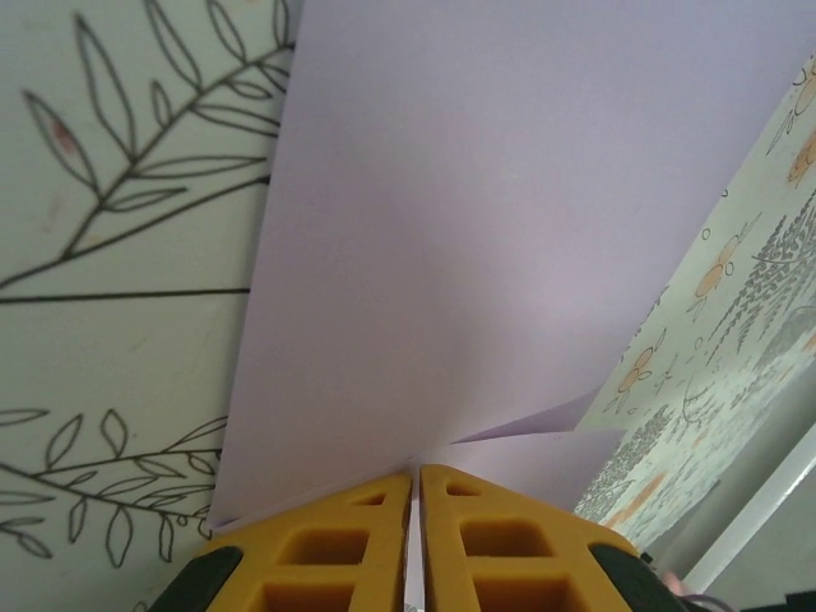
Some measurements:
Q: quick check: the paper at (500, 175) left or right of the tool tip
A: Right
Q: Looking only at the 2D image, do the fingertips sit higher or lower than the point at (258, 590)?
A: Higher
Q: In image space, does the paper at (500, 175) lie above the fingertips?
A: Yes
